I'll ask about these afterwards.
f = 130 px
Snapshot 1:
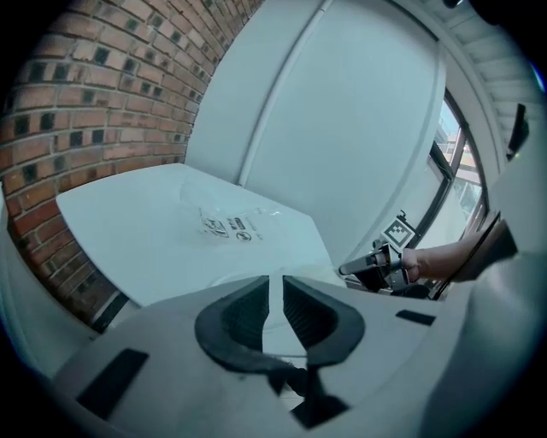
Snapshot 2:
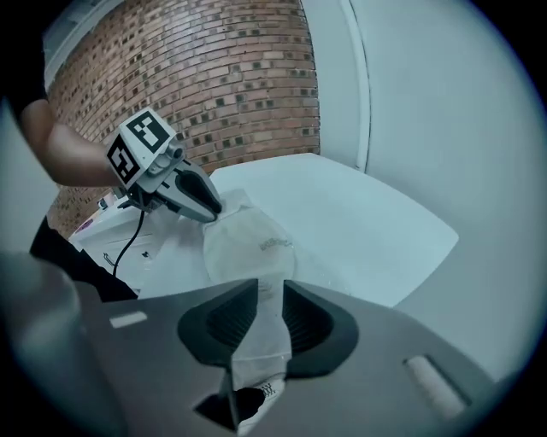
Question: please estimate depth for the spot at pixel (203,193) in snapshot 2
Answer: 8.6 in.

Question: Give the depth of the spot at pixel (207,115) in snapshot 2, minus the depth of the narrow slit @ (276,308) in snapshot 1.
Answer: 15.4 in.

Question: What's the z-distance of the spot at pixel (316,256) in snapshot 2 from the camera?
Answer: 6.6 in.

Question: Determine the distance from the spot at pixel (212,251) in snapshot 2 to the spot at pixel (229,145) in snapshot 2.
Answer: 29.4 in.

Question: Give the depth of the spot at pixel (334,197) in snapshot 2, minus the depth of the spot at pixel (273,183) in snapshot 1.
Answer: -16.6 in.

